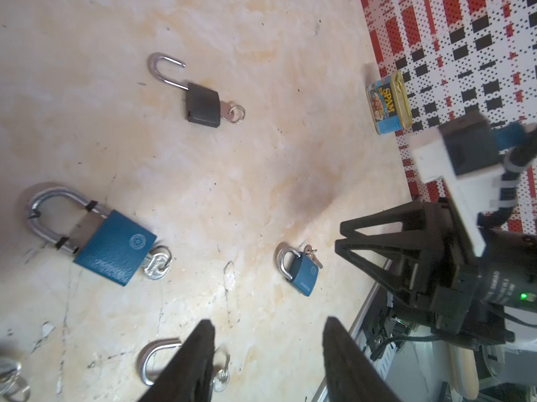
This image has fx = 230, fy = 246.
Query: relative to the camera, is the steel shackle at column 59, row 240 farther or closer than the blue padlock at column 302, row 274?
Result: closer
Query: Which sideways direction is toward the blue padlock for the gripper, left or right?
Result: right
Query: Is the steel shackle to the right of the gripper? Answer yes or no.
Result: no
